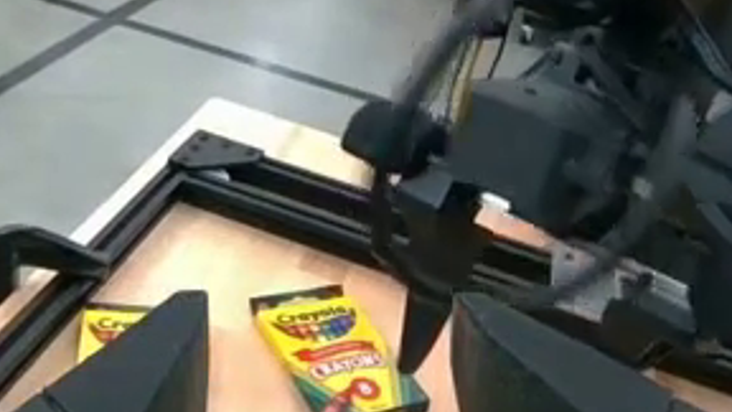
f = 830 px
Question: Camera-to-pixel column 133, row 113 range?
Answer: 242 centimeters

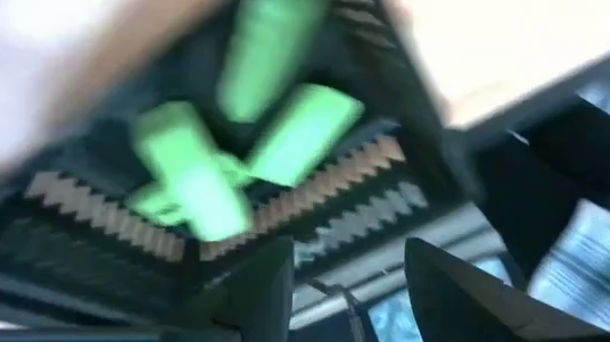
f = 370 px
Question: Camera-to-pixel column 2, row 138 range?
Answer: 15 centimeters

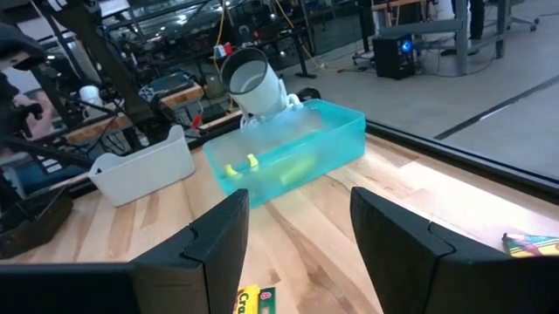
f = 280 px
Question: Camera-to-pixel column 364, row 199 range?
Answer: 10 centimeters

